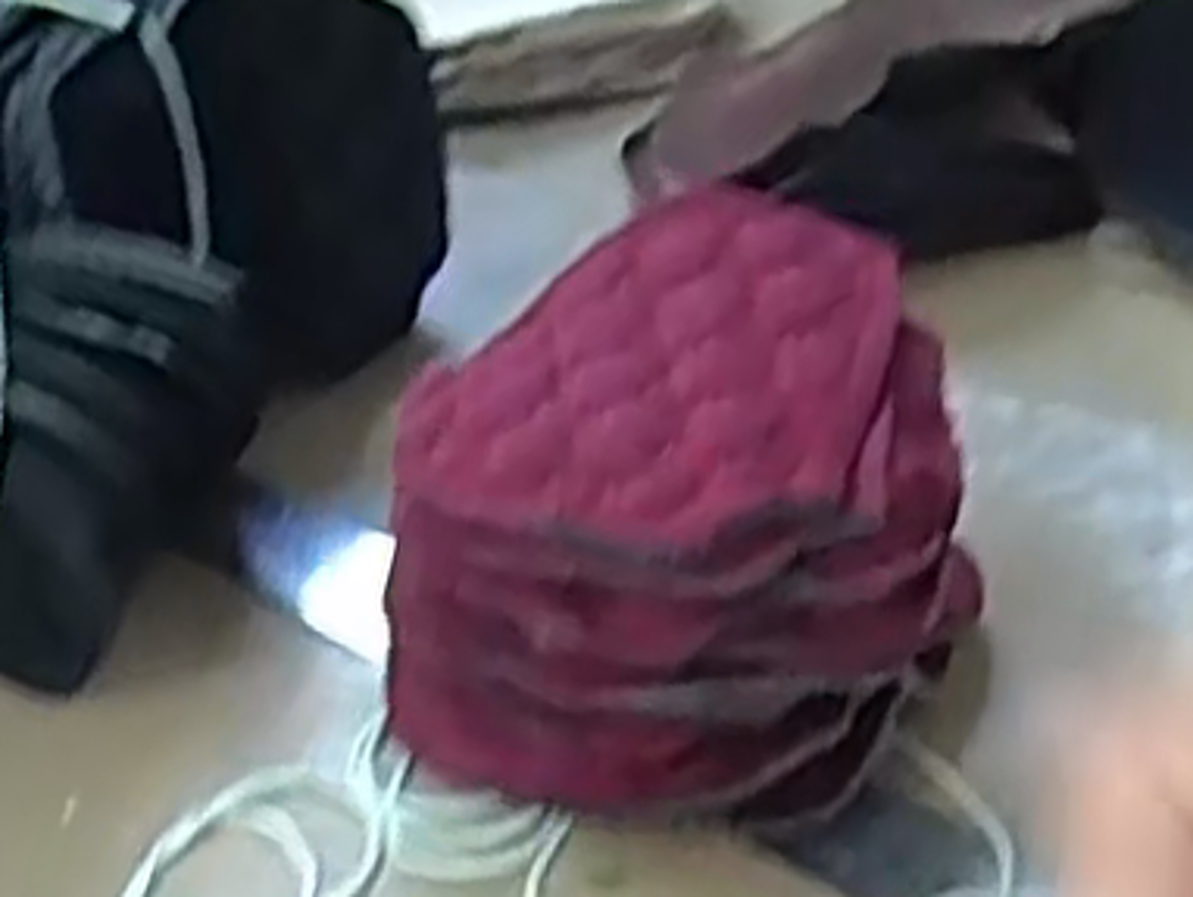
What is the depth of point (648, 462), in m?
0.341
